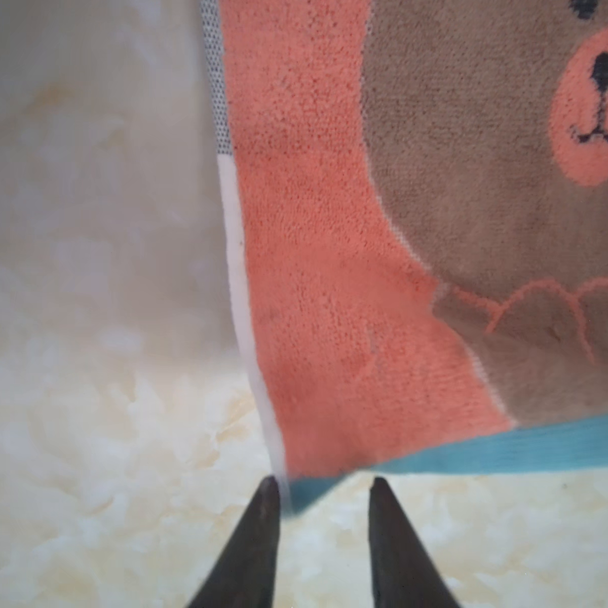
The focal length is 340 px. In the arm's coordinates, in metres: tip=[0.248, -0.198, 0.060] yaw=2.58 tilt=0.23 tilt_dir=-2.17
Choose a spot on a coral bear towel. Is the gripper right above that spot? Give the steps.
Coral bear towel: pixel (522, 188)
Spot straight below the gripper: (319, 396)
Gap right in the image ≈ 0.071 m
Gap up in the image ≈ 0.079 m
Image right, in the arm's axes = (cos(yaw), sin(yaw)) = (cos(2.58), sin(2.58)) = (-0.846, 0.533)
Image up, in the arm's axes = (-sin(yaw), cos(yaw)) = (-0.533, -0.846)
Move = gap right × image right + gap up × image up = 0.071 × (-0.846, 0.533) + 0.079 × (-0.533, -0.846) = (-0.102, -0.029) m
Goal = tip + move = (0.248, -0.198) + (-0.102, -0.029) = (0.146, -0.227) m
Distance to move = √((-0.102)² + (-0.029)²) = 0.106 m
Lined up (within 0.02 m)? 0.106 ≥ 0.02, so no
